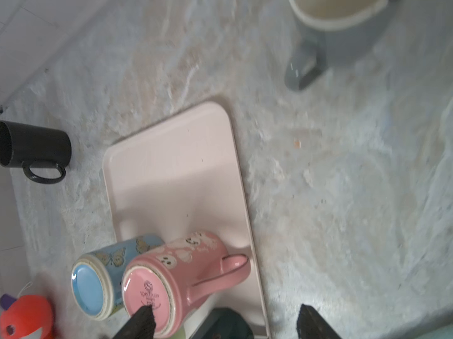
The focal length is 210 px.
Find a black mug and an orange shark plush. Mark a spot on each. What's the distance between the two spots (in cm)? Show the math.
Black mug: pixel (28, 146), depth ≈ 39.3 cm
Orange shark plush: pixel (26, 319), depth ≈ 48.2 cm
Offset in the image plane ≈ 36.3 cm
Depth offset = 48.2 - 39.3 = 8.9 cm
Distance = √(offset in the image plane² + depth offset²) = √(36.3² + 8.9²) = 37.4 cm
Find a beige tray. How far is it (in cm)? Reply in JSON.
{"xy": [172, 171], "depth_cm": 34.0}
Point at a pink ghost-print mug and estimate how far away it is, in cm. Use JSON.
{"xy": [172, 276], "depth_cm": 21.1}
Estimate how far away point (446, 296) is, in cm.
20.6
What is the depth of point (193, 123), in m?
0.31
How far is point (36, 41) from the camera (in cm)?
44.8
